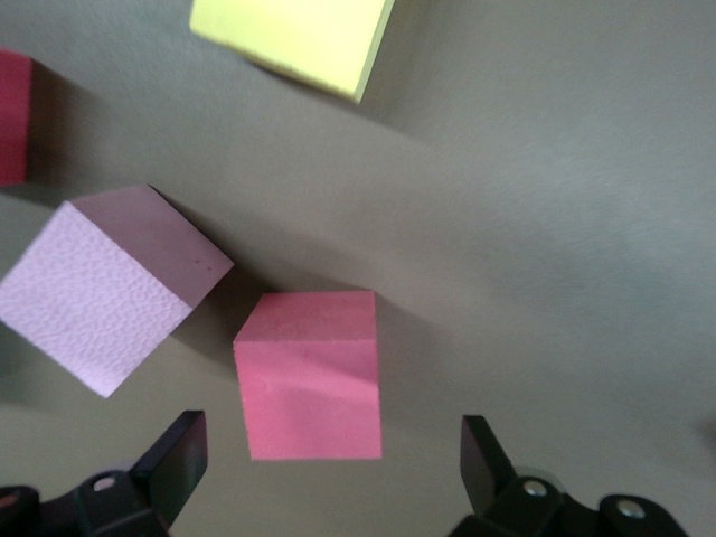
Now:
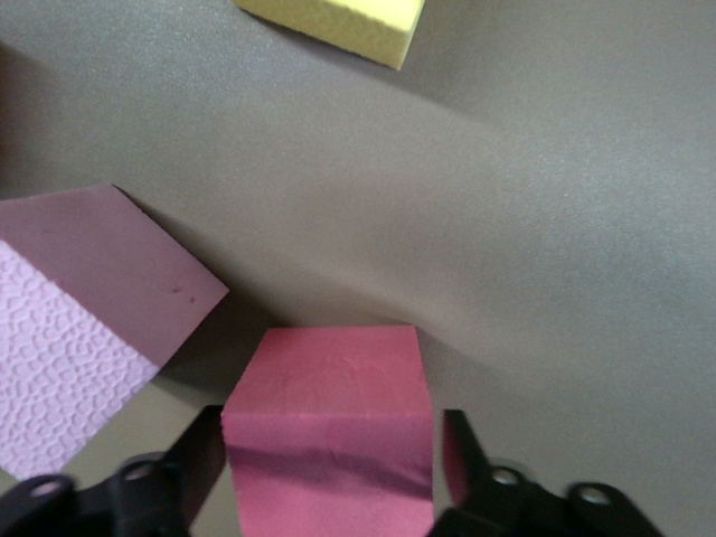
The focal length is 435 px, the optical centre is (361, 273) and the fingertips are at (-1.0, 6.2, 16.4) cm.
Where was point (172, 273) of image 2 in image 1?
[194, 249]
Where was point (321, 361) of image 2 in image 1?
[303, 313]
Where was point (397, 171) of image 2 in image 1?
[359, 176]
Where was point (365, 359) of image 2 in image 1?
[334, 311]
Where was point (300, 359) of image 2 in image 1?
[287, 311]
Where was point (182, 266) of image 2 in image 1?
[201, 245]
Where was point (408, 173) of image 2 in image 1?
[367, 177]
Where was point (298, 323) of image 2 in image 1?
[285, 289]
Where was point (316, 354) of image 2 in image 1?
[299, 308]
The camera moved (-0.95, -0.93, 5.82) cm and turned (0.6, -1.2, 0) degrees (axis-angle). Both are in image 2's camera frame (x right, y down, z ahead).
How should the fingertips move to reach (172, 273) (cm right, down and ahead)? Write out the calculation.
Match in image 1: (194, 249)
Lens distortion: small
Without the rotation = (194, 249) rotated by (-0.6, 1.2, 0) degrees = (204, 254)
Parallax in x = 204 − 172 = 32 px
Pixels from centre = 204 − 361 = -157 px
Depth = (focal length × move right − pixels from centre × move ahead) / parallax = (435 × (-0.95) − (-157) × 5.82) / 32 = (-413.25 − (-913.74)) / 32 = 500.49 / 32 = 15.6 cm
Right of the camera = (x − centre x) × depth / focal length = (172 − 361) × 15.6 / 435 = -6.8 cm
Down from the camera = (y − centre y) × depth / focal length = (273 − 273) × 15.6 / 435 = 0.0 cm
From the fingertips = (right, down, depth) − fingertips = (-6.8, 0.0, 15.6) − (-1.0, 6.2, 16.4) = (-5.8, -6.2, -0.8) cm
Between the fingers? no
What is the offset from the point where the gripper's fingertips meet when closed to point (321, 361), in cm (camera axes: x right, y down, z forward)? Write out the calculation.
Match in image 1: (303, 313)
Lens distortion: small
Without the rotation = (303, 313) rotated by (-0.6, 1.2, 0) degrees = (312, 317)
Parallax in y = 317 − 361 = -44 px
Pixels from centre = 317 − 273 = 44 px
Depth = (focal length × move down − pixels from centre × move ahead) / parallax = (435 × (-0.93) − 44 × 5.82) / (-44) = (-404.55 − 256.08) / (-44) = -660.63 / (-44) = 15.0 cm
Right of the camera = (x − centre x) × depth / focal length = (321 − 361) × 15.0 / 435 = -1.4 cm
Down from the camera = (y − centre y) × depth / focal length = (361 − 273) × 15.0 / 435 = 3.0 cm
From the fingertips = (right, down, depth) − fingertips = (-1.4, 3.0, 15.0) − (-1.0, 6.2, 16.4) = (-0.4, -3.2, -1.4) cm
Between the fingers? no
